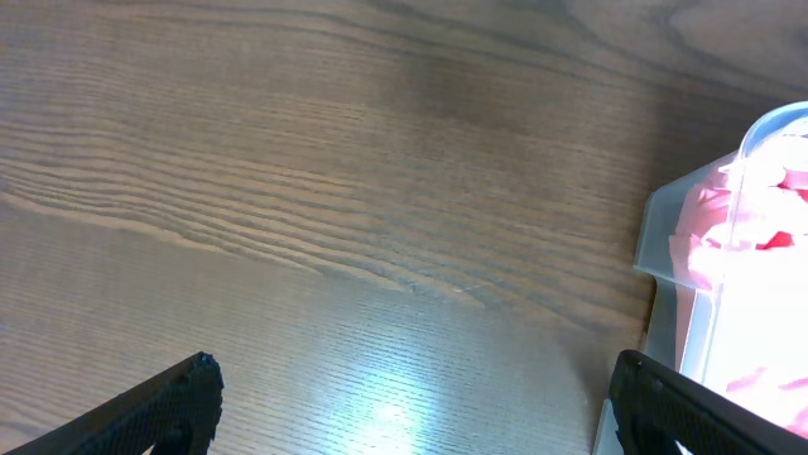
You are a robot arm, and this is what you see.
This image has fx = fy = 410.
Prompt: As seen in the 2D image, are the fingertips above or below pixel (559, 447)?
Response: above

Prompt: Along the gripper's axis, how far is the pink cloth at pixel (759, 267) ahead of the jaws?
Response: around 11.6 centimeters

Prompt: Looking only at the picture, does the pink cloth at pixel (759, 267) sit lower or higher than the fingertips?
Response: higher

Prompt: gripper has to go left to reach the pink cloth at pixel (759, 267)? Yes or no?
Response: no

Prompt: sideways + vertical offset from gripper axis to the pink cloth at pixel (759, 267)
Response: right by 19.0 centimeters and down by 4.2 centimeters

